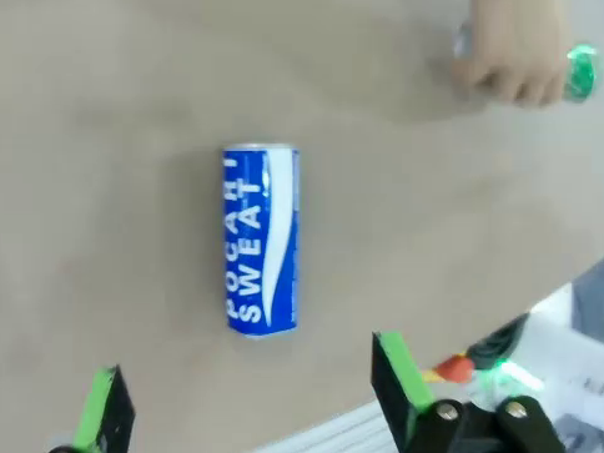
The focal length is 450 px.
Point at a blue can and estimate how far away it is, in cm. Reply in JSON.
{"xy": [260, 238], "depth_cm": 29.7}
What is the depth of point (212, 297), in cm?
35.2
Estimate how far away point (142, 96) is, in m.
0.311
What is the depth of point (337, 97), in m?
0.352
